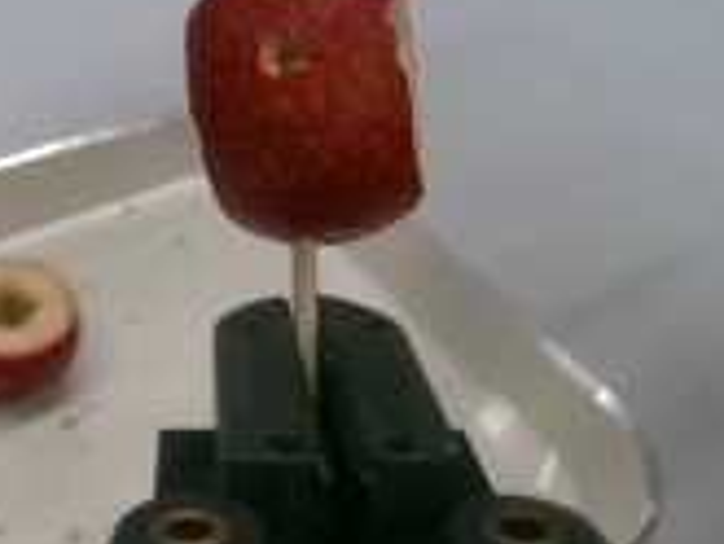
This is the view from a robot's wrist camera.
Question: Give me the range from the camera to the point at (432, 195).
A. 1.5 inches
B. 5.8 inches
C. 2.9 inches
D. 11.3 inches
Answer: D

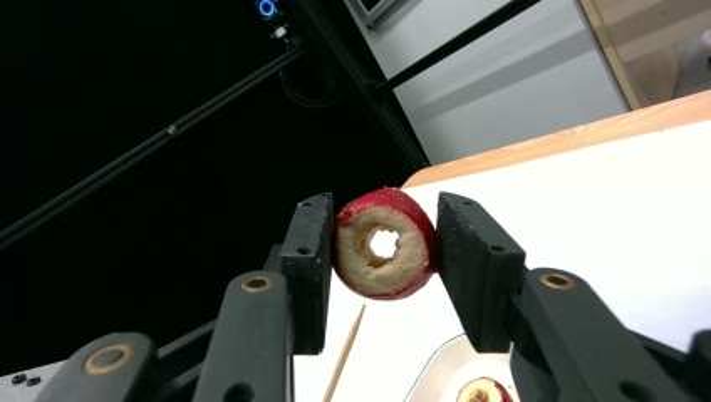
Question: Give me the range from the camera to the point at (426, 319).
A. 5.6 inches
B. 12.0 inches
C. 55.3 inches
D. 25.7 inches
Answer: B

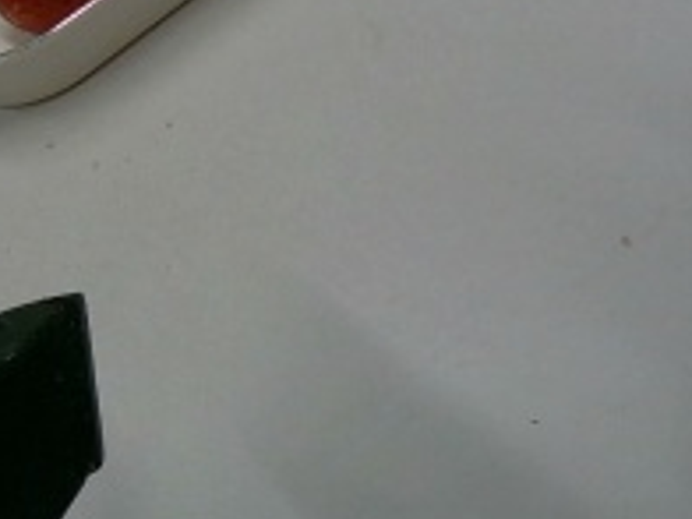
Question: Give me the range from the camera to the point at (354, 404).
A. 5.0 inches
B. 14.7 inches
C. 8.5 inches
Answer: A

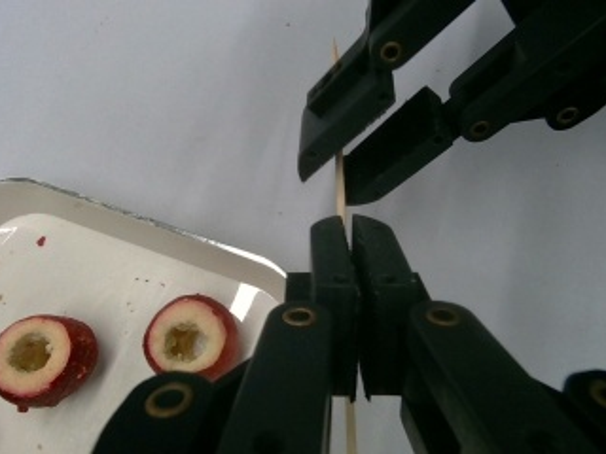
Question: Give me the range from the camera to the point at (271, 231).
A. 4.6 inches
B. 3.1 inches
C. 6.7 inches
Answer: C

